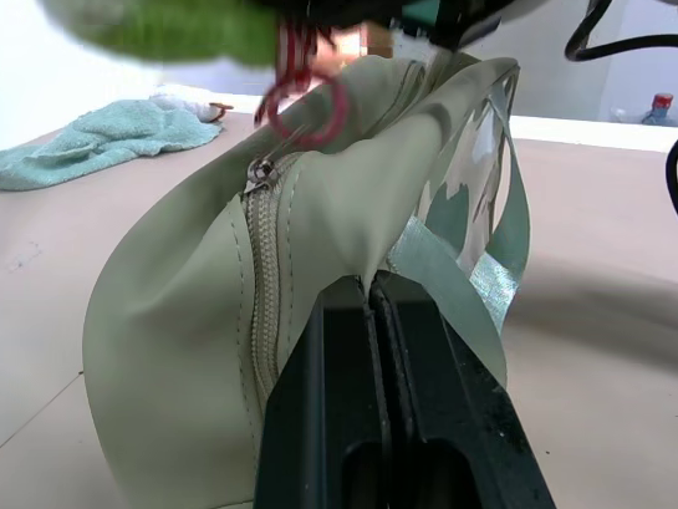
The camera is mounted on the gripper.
What's the z-distance of the surface at 259,278 from the camera? -> 0.111 metres
Tell me the distance from the viewpoint to the surface at 106,161. -> 0.534 metres
What distance is there between the surface at 187,332 and the surface at 611,275? -> 0.312 metres
distance from the surface at 171,253 to the surface at 368,256? -> 0.053 metres
the surface at 368,256 or the surface at 611,275 nearer to camera -> The surface at 368,256
Checking: how far is the surface at 207,135 from my camera right now? -> 0.599 metres
